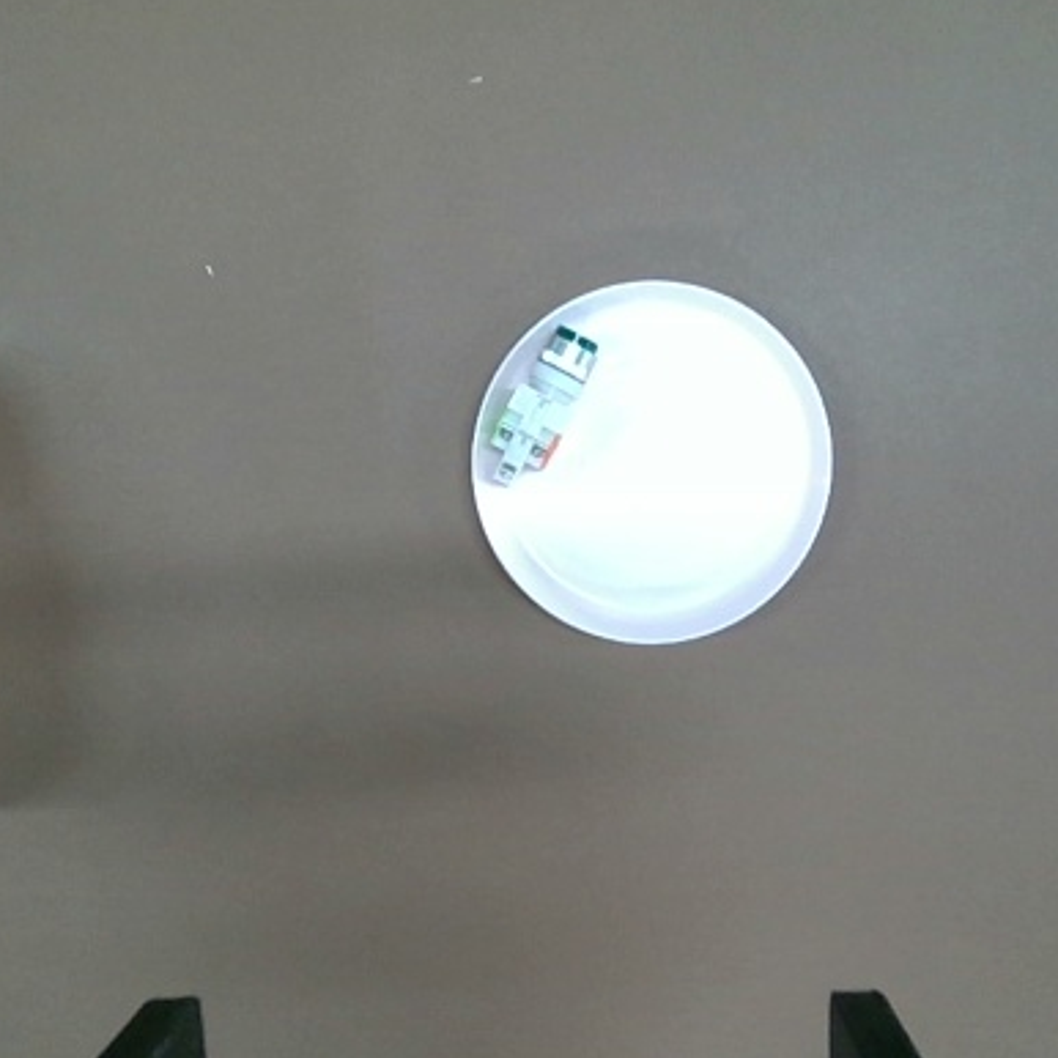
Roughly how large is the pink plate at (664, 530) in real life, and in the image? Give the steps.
Actual size ≈ 18.6 cm
Edge pixels: (652, 280), (652, 645)
Size in pixels = 645 - 280 = 365 px
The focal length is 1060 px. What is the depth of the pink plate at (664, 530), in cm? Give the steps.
Depth = focal length · actual size / size in pixels = 1060 · 18.6 / 365 = 54.0 cm
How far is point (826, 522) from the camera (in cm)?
56.4
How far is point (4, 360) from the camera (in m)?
0.563
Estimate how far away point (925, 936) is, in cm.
60.3
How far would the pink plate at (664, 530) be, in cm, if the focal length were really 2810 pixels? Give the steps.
Depth = focal length · actual size / size in pixels = 2810 · 18.6 / 365 = 143.2 cm
